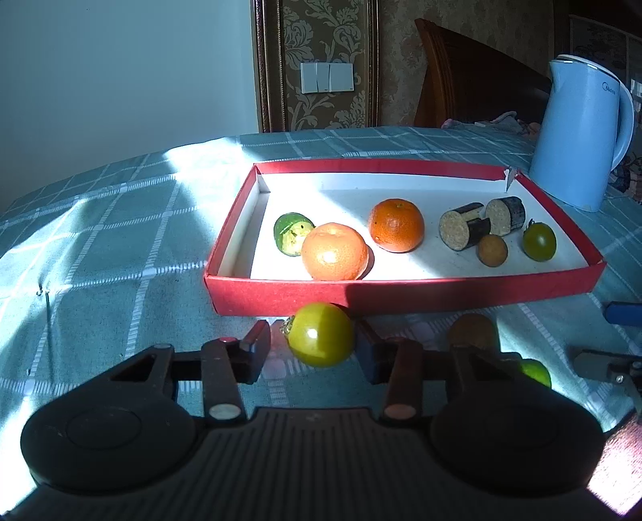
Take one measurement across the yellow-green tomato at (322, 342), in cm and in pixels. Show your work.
True span ≈ 3.3 cm
Edges: (312, 304), (329, 367)
Apparent span = √((329 - 312)² + (367 - 304)²) = 65 px
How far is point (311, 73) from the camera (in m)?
0.71
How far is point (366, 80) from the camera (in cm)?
80.8
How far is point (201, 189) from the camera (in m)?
0.34
